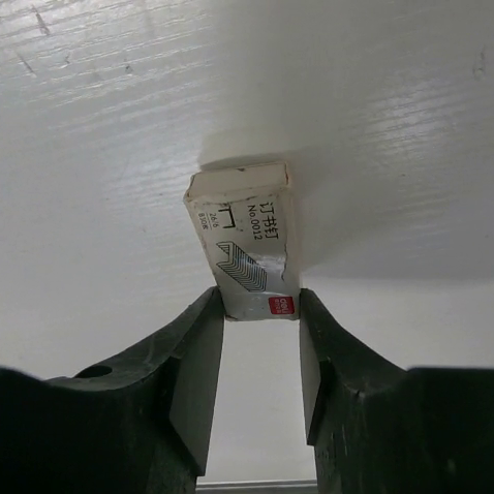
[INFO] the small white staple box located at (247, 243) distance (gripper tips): 3 cm
